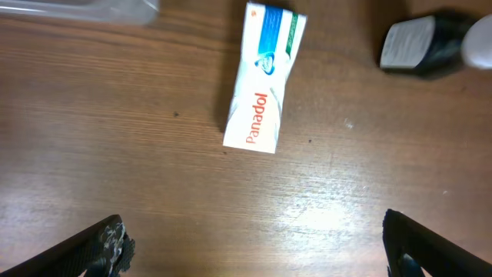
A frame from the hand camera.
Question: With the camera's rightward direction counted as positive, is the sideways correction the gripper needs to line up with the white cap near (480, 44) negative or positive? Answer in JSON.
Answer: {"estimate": "positive"}

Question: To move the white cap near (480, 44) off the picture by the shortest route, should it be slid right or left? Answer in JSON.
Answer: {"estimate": "right"}

